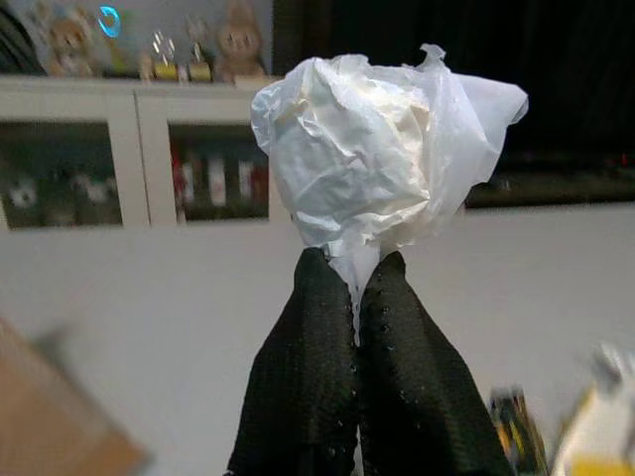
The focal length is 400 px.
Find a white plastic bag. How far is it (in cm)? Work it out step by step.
Location: (378, 149)
Edge pixels: (290, 212), (449, 71)
Size in pixels = sqrt((449 - 290)**2 + (212 - 71)**2) = 213 px
Actual size ~ 5.0 cm
Distance = focal length * actual size / size in pixels = 400 * 5.0 / 213 = 9.4 cm
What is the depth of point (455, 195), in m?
0.096
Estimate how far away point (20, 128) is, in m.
0.844
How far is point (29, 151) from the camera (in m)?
0.868
